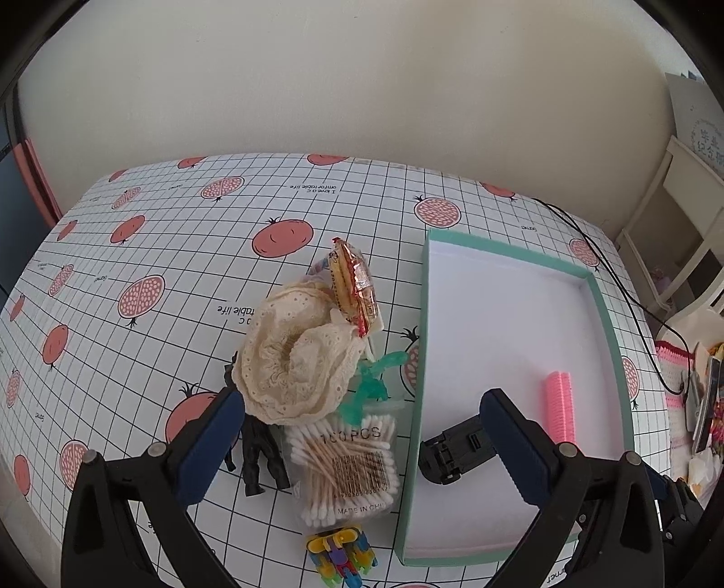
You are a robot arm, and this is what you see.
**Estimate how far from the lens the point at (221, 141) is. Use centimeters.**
44.9 cm

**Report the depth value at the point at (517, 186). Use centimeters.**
42.5 cm

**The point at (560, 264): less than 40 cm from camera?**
Yes

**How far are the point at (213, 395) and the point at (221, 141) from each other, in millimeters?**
521 mm

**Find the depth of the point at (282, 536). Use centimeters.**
13.7 cm

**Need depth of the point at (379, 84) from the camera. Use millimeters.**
339 mm

